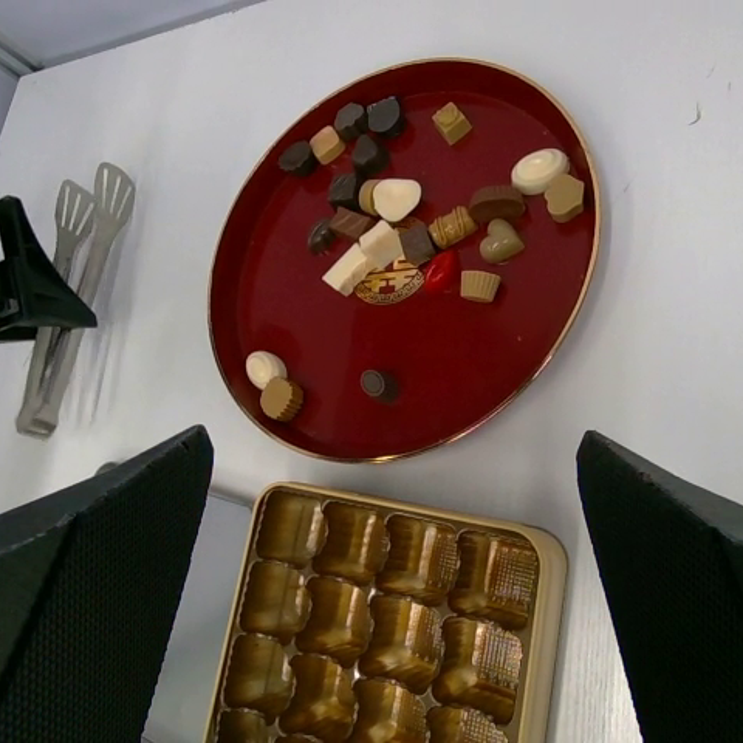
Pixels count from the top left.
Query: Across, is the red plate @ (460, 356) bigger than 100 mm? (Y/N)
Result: Y
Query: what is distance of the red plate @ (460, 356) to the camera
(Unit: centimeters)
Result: 39.6
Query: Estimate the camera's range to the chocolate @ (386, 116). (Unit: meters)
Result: 0.462
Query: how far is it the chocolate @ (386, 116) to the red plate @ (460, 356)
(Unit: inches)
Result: 8.0
